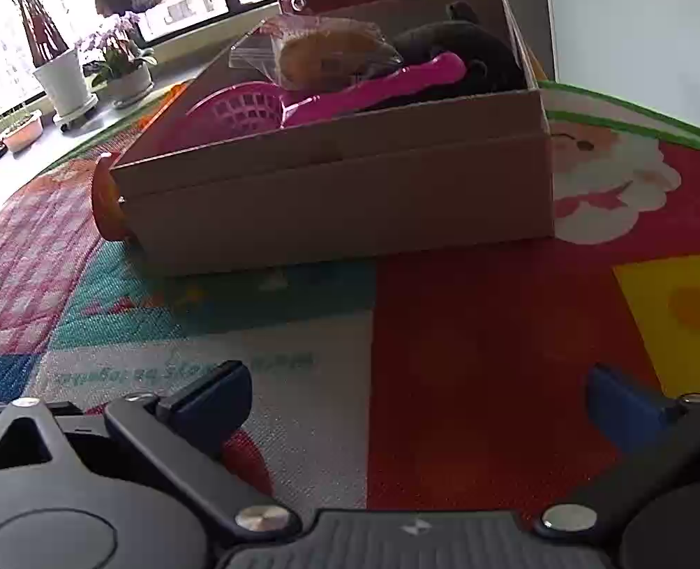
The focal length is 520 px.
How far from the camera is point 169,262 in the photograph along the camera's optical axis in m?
0.258

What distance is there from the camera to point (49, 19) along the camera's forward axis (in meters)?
2.469

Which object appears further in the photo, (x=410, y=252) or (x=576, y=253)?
(x=410, y=252)

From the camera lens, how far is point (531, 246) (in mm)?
207

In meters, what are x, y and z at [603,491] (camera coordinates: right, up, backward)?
(0.033, -0.029, -0.060)

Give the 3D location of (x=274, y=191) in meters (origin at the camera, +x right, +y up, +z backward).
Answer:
(-0.032, 0.038, -0.214)

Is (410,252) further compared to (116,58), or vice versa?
(116,58)

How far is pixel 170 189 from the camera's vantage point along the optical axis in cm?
22.4

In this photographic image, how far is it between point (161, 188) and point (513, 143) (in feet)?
0.505

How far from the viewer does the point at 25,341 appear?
0.269m

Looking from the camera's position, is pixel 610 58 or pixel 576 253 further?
pixel 610 58

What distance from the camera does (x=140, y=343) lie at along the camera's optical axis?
235 mm

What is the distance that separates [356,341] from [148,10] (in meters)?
3.396

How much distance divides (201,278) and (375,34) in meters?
0.153

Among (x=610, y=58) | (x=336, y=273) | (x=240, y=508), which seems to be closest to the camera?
(x=240, y=508)

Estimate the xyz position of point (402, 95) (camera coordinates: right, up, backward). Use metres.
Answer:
(0.023, 0.086, -0.224)

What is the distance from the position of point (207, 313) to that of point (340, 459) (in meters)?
0.107

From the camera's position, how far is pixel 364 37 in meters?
0.242

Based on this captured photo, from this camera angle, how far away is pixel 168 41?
2823 millimetres

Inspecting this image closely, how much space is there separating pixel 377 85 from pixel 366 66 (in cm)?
2.8

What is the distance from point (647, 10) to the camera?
0.381 metres

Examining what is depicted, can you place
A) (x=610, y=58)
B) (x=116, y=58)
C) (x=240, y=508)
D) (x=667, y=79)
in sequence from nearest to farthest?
(x=240, y=508), (x=667, y=79), (x=610, y=58), (x=116, y=58)

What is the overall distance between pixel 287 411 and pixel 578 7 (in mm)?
622
